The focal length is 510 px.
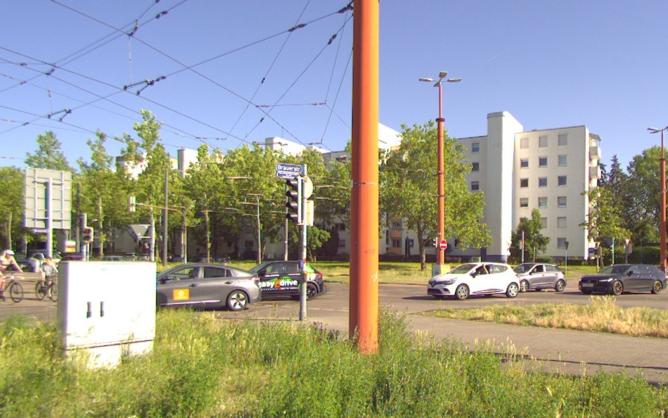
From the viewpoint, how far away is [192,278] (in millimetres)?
15826

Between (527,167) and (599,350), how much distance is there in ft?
222

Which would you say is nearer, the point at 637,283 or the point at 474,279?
the point at 474,279

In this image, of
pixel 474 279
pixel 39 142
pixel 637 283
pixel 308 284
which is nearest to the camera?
pixel 474 279

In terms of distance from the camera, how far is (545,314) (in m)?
11.6

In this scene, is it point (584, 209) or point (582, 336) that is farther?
point (584, 209)

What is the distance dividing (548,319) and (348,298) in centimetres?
620

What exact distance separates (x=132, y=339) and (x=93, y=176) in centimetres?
5136

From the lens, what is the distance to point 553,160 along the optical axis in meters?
68.7

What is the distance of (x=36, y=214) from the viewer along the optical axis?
31.4 m

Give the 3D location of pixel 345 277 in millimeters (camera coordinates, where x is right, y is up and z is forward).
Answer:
(189, -1000, 7675)

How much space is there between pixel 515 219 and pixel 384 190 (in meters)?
27.7

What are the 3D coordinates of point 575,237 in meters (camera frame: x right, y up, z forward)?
(33.11, -3.60, 66.13)

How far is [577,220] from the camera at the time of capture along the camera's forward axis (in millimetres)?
56541

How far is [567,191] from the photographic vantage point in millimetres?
67345

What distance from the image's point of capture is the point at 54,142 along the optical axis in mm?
60664

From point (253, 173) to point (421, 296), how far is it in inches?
1581

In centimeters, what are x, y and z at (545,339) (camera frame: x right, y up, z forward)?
(393, -231, 890)

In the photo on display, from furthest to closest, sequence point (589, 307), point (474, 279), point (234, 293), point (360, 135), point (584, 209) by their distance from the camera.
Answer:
1. point (584, 209)
2. point (474, 279)
3. point (234, 293)
4. point (589, 307)
5. point (360, 135)

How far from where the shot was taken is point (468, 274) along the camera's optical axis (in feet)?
63.9

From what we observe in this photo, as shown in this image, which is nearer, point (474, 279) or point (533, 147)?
point (474, 279)

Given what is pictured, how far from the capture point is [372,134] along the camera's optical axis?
308 inches

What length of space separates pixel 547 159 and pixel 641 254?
17598 millimetres
